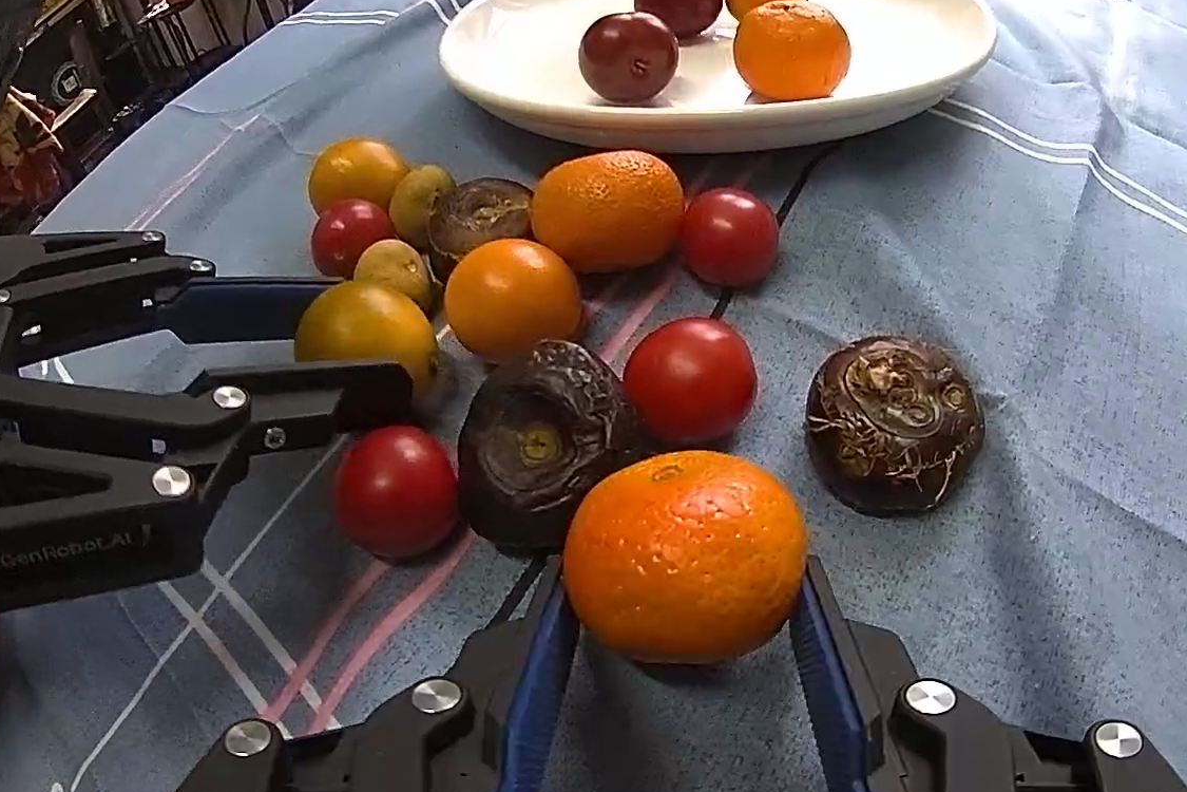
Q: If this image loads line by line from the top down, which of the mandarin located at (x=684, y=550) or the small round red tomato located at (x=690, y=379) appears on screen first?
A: the small round red tomato
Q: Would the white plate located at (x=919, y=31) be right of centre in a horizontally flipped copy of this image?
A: no
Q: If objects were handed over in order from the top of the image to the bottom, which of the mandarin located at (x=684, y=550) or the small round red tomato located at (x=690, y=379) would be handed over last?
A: the mandarin
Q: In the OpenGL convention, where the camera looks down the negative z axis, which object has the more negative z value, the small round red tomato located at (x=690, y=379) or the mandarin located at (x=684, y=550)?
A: the small round red tomato
